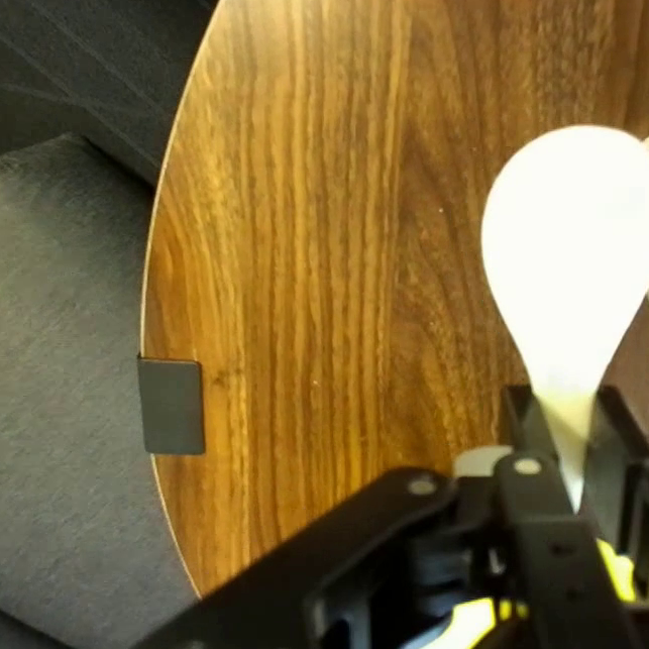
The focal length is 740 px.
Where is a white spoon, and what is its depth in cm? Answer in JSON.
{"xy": [576, 234], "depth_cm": 15.6}
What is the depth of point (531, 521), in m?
0.103
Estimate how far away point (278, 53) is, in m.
0.274
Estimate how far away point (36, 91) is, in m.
1.253
